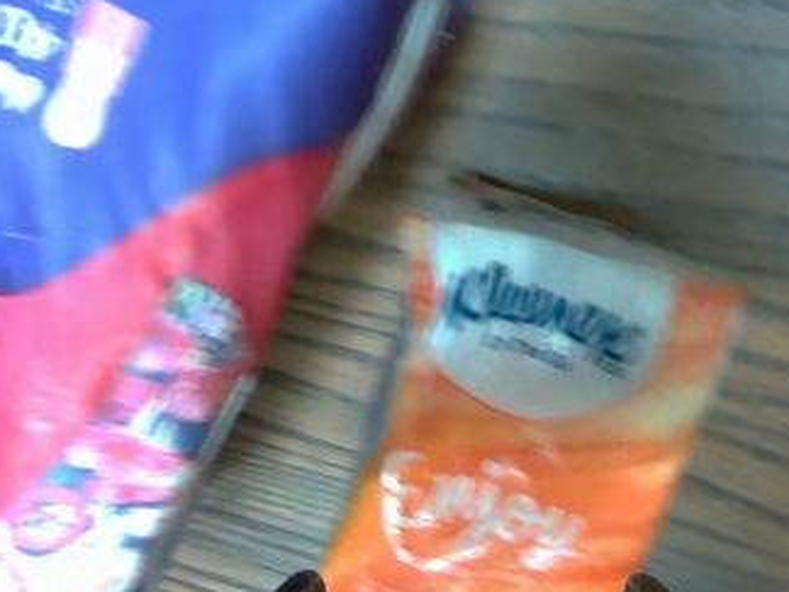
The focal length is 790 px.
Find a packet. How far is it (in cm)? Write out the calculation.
Pixel: (575, 327)
Opposite edges: (392, 395), (672, 493)
Apparent size = √((672 - 392)² + (493 - 395)²) = 297 px
Actual size ≈ 4.4 cm
Depth = focal length · actual size / apparent size = 790 · 4.4 / 297 = 11.7 cm
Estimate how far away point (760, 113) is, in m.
0.128
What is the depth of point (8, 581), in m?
0.108
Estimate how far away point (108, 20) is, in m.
0.085
